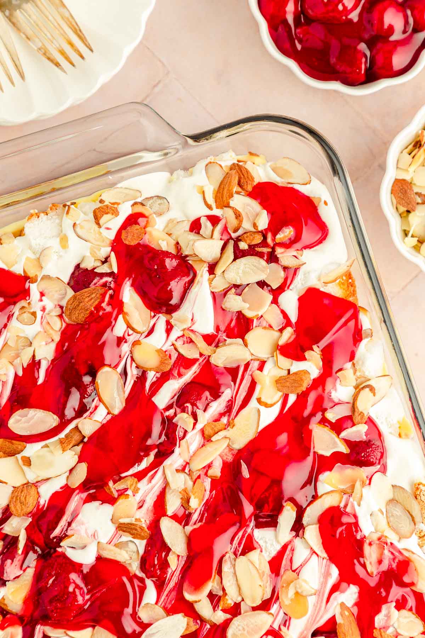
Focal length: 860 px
Q: The toasted almond slice at pixel <32, 421> to the point at <37, 194>, how far? Give it in cm.
A: 10.6 centimetres
Q: Distance between the point at <246, 71> and the point at <164, 527> please
Give it in cm.
A: 20.7 centimetres
Q: What's the camera's distance to the toasted almond slice at pixel <32, 421>? Give it in cm.
A: 33.5 centimetres
Q: Find the depth of the point at <246, 71>. Give it in cm.
A: 39.6 centimetres
Q: what is distance of the point at <164, 527> to the camera
Give it in cm.
A: 33.9 centimetres
